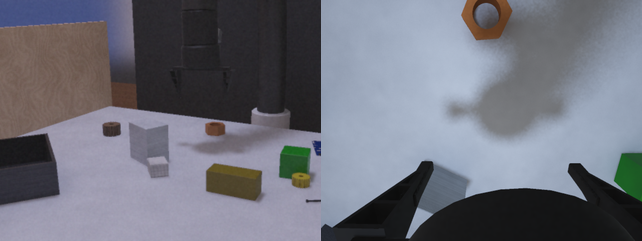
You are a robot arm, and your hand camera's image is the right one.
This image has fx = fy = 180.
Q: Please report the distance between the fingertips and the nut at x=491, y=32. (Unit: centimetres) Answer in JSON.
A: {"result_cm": 11.6}
